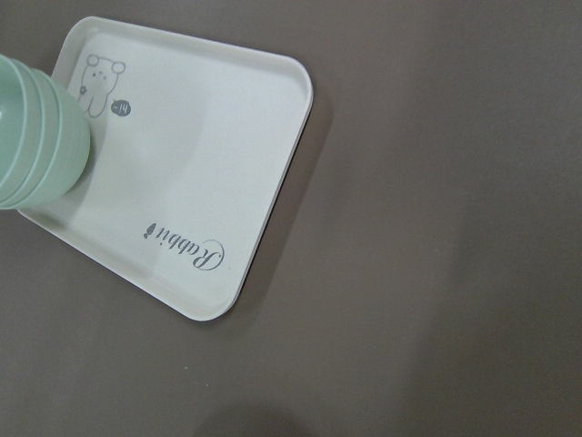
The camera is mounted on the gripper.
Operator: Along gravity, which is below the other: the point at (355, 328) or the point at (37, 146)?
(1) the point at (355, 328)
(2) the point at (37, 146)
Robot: (1) the point at (355, 328)
